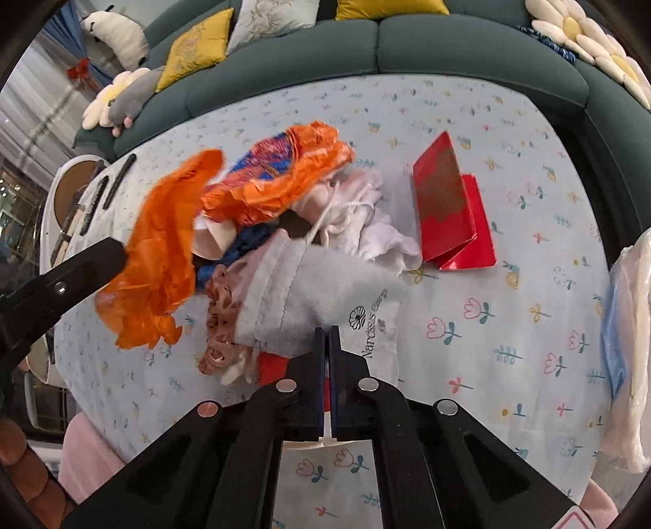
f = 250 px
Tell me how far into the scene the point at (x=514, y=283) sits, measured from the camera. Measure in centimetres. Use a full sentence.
The point at (x=514, y=283) appears at a camera distance of 14.6cm.
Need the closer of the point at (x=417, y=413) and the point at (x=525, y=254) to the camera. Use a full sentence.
Checking the point at (x=417, y=413) against the point at (x=525, y=254), the one with less depth is the point at (x=417, y=413).
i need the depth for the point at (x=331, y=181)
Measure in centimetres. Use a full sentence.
Along the camera's viewing axis, the point at (x=331, y=181) is 17.2cm out.
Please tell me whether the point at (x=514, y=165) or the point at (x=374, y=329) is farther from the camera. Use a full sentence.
Between the point at (x=514, y=165) and the point at (x=374, y=329), the object deeper in the scene is the point at (x=514, y=165).
